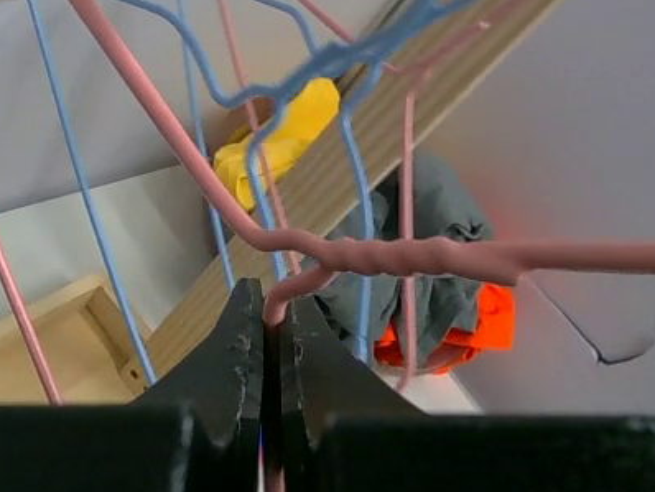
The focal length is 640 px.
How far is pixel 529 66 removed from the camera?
829 millimetres

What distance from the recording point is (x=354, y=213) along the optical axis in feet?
2.30

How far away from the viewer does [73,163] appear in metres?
0.70

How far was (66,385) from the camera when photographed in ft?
1.98

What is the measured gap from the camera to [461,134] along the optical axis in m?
0.91

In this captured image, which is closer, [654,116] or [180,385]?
[180,385]

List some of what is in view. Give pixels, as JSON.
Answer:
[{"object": "pink hanger", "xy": [456, 255]}]

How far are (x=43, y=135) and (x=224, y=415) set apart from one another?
0.62m

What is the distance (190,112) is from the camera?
784 mm

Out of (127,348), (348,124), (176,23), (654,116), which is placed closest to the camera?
(348,124)

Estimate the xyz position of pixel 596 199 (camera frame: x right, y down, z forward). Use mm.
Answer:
(338, -60, 830)

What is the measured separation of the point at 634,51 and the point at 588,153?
0.13 metres

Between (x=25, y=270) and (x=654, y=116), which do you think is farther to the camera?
(x=654, y=116)

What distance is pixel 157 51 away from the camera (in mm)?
619

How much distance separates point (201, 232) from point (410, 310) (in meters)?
0.29

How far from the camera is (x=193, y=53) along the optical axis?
0.63 meters

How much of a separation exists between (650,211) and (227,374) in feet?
2.68

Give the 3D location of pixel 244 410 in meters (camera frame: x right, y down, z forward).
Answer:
(-0.010, 0.019, 0.076)
